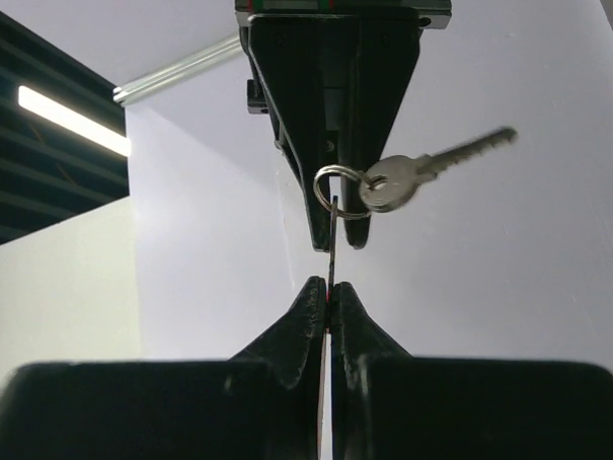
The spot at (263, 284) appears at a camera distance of 0.796 m.
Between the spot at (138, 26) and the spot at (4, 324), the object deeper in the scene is the spot at (4, 324).
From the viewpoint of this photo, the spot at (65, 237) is 1.098 m away.
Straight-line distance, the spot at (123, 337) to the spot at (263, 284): 0.382 m.
